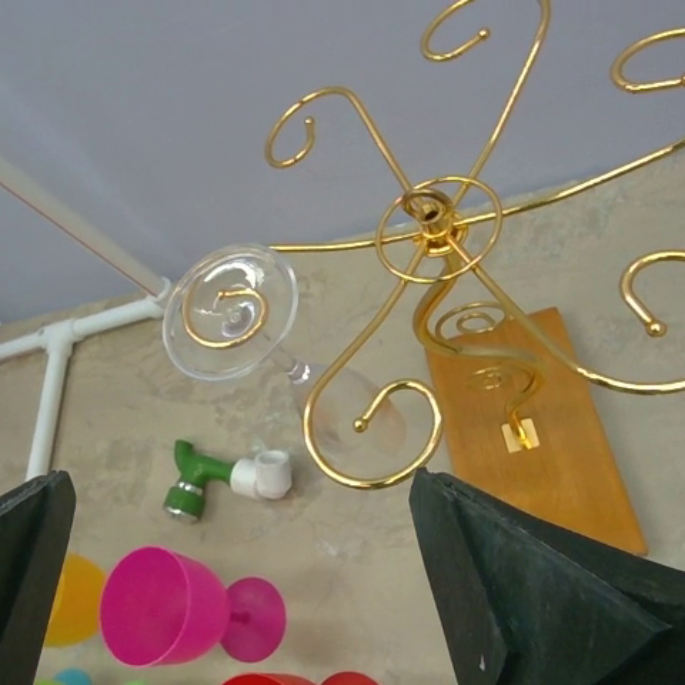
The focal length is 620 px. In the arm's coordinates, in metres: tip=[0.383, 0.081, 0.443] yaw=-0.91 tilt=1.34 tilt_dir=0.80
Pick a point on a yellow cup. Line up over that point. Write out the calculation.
Yellow cup: pixel (82, 578)
Where the gripper would land: (522, 613)
Error right in the image ≈ -0.329 m
Error up in the image ≈ 0.031 m
Image right, in the arm's axes = (cos(yaw), sin(yaw)) = (cos(-0.91), sin(-0.91)) = (0.614, -0.790)
Image up, in the arm's axes = (-sin(yaw), cos(yaw)) = (0.790, 0.614)
Move = error right × image right + error up × image up = -0.329 × (0.614, -0.790) + 0.031 × (0.790, 0.614) = (-0.178, 0.279) m
Target = tip + move = (0.383, 0.081) + (-0.178, 0.279) = (0.205, 0.360) m
Length of the move = √((-0.178)² + 0.279²) = 0.331 m
Lined up already (within 0.02 m)? 0.331 ≥ 0.02, so no
